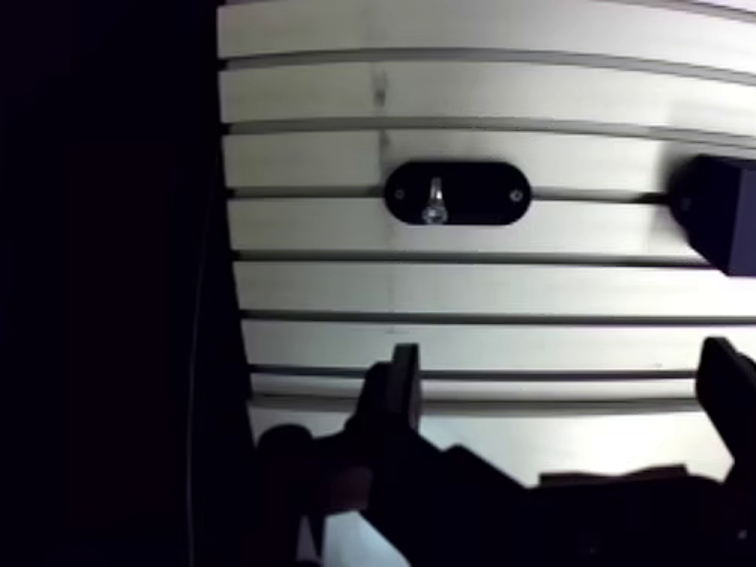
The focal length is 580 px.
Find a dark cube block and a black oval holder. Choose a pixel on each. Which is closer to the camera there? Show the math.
Dark cube block: pixel (750, 226), depth ≈ 35.1 cm
Black oval holder: pixel (488, 195), depth ≈ 40.1 cm
Comparison: 35.1 < 40.1
Closer to the camera: dark cube block
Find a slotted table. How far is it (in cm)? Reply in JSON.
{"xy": [578, 294], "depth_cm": 44.4}
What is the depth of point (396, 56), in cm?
38.8
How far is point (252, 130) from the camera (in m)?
0.405
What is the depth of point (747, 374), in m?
0.139
